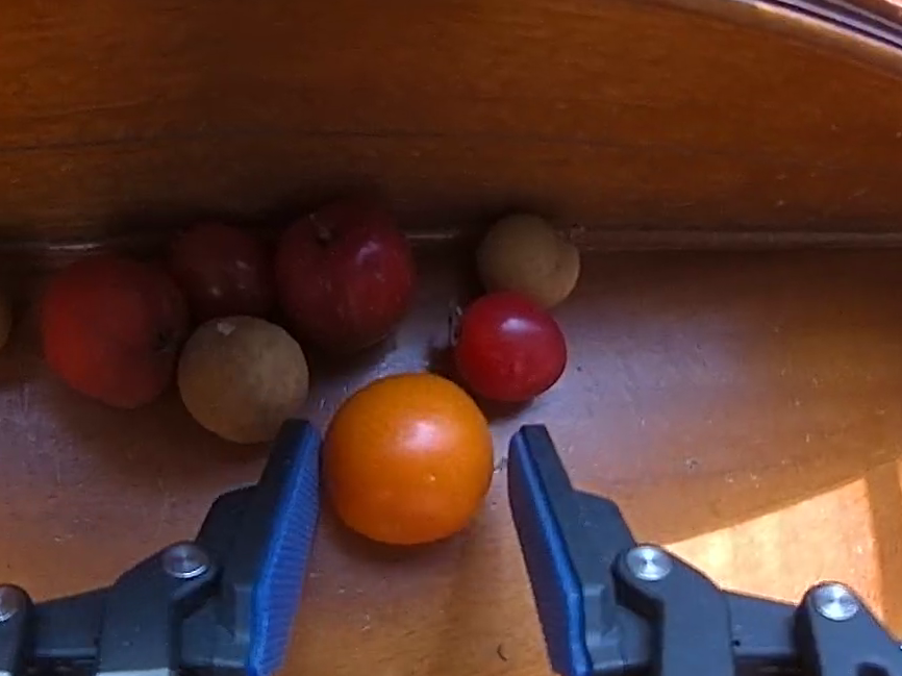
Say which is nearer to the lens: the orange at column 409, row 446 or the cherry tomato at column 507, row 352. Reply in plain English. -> Between the orange at column 409, row 446 and the cherry tomato at column 507, row 352, the lens is nearest to the orange.
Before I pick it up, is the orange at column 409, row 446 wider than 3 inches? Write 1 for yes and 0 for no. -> 0
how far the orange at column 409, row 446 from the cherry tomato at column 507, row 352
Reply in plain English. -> The 3D distance between the orange at column 409, row 446 and the cherry tomato at column 507, row 352 comes to 1.4 inches.
